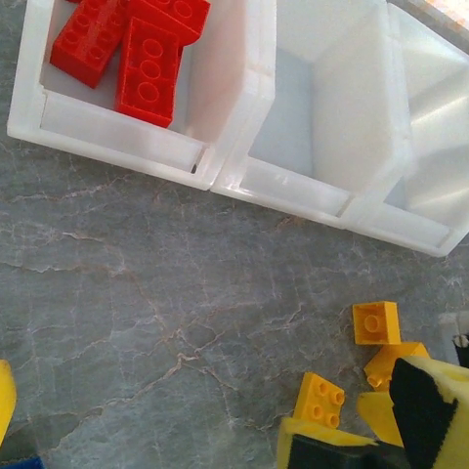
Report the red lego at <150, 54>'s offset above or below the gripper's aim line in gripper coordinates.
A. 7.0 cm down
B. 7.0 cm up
B
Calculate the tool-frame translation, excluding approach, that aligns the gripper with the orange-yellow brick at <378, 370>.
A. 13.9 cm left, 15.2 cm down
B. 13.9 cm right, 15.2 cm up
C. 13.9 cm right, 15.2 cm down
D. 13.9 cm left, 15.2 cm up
C
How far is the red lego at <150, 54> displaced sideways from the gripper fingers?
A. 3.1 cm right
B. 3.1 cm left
B
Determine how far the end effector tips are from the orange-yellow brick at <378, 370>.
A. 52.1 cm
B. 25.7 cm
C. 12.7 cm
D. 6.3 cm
B
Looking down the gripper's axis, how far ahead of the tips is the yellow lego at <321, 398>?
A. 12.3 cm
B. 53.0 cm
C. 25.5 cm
A
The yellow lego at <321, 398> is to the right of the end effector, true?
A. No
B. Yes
B
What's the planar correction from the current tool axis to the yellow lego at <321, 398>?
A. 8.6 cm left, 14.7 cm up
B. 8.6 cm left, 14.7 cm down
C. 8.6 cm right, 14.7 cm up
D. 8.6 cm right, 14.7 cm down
D
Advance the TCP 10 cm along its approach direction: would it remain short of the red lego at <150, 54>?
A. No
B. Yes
B
